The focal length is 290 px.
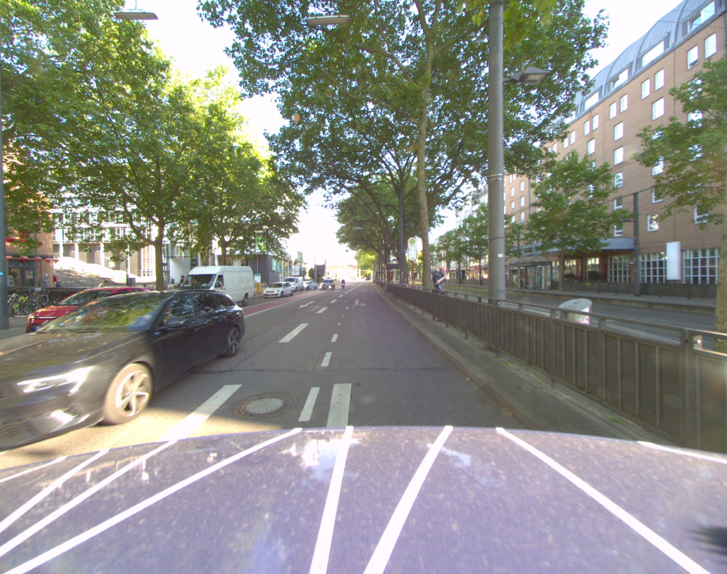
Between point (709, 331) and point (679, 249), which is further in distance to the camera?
point (679, 249)

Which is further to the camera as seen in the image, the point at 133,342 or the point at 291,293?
the point at 291,293

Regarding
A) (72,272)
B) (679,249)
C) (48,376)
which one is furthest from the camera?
(72,272)

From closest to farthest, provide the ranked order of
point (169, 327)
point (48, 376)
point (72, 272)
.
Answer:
point (48, 376), point (169, 327), point (72, 272)

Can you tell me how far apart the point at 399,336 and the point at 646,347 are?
6.16 meters

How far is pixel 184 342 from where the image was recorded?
13.7 ft

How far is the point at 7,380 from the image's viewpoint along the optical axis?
8.39ft

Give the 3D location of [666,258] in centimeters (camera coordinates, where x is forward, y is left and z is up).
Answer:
(2927, -2879, 278)

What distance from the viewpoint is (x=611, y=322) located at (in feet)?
36.1

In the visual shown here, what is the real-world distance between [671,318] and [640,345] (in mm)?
13536

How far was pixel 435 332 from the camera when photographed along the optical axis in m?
8.03

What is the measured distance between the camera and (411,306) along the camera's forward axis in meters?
12.8

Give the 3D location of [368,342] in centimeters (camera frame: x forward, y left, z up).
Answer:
(765, -11, -143)

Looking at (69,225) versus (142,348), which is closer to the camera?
(142,348)

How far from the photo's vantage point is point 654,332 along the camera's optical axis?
9164mm

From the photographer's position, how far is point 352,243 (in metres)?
43.0

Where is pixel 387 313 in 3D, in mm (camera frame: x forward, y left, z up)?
(13357, -1049, -1202)

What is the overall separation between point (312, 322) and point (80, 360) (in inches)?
321

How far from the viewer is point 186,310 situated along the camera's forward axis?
15.3ft

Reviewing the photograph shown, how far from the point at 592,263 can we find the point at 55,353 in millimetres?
48556

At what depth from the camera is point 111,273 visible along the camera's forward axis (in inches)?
2141

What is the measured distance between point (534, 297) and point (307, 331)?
67.2ft

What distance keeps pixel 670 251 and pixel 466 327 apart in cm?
3521
